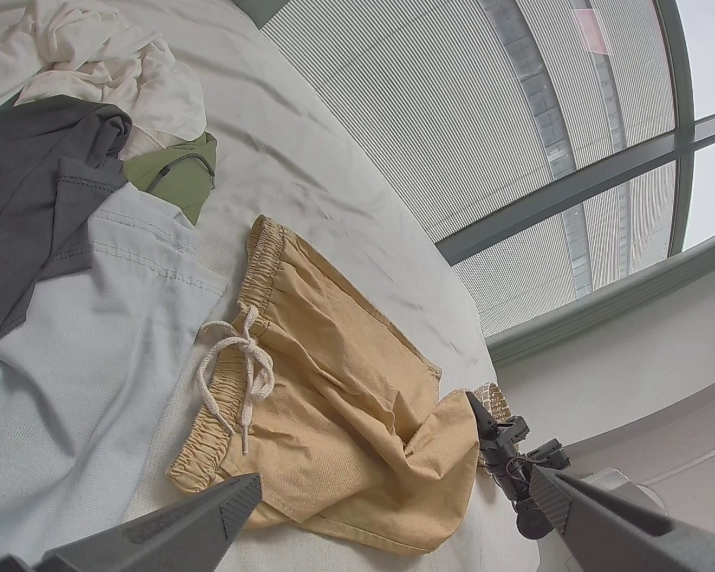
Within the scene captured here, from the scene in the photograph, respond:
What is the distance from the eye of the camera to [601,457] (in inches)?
59.50

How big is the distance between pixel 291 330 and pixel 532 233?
1532mm

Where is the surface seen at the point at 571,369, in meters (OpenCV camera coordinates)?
(1.543, 0.556, 1.611)

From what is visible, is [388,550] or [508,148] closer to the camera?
[388,550]

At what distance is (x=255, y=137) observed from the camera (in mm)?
441

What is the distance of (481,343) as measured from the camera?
1250mm

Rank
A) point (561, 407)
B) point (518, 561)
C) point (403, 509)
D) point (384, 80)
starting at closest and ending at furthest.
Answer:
point (403, 509) < point (518, 561) < point (384, 80) < point (561, 407)

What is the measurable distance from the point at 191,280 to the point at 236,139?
274 mm

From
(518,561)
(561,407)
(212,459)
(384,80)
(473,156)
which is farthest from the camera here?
(561,407)

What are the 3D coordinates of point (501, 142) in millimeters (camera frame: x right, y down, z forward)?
(643, -693, 1156)

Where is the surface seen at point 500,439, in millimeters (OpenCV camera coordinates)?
(224, 235, 361)

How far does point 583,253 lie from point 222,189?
74.47 inches

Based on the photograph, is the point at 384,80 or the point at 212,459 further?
the point at 384,80

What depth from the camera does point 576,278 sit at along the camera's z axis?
5.036ft

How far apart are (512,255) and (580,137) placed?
74.2 centimetres

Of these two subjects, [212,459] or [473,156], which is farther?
[473,156]

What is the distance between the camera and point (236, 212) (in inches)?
13.41

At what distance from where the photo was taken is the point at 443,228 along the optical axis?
4.871 ft

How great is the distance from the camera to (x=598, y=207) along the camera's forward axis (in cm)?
122.6

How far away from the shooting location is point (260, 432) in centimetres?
19.9

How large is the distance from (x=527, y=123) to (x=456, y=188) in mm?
460

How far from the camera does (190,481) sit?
0.140 m

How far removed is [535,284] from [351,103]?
145.7 cm
